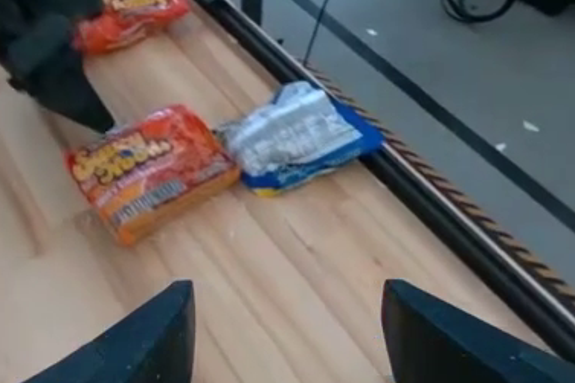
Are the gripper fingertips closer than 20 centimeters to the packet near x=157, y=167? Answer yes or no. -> No
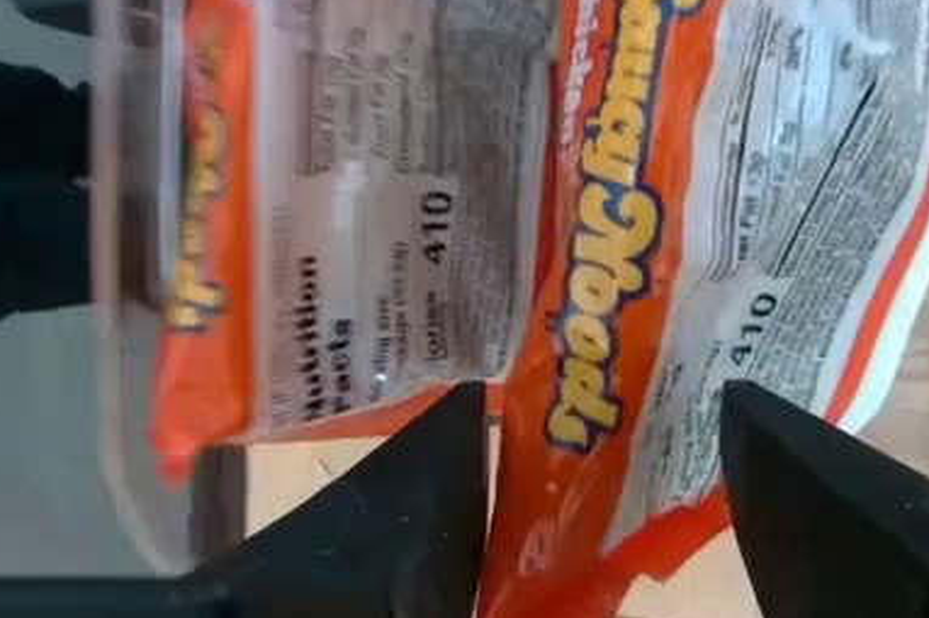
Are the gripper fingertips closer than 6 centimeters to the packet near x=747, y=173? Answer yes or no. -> Yes
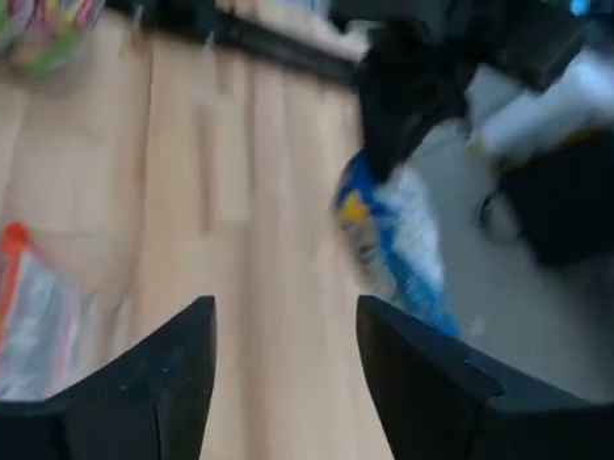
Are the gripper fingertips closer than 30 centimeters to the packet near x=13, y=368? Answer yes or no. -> Yes
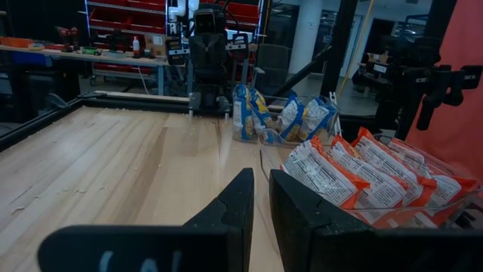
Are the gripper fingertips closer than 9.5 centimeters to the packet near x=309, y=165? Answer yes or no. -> No
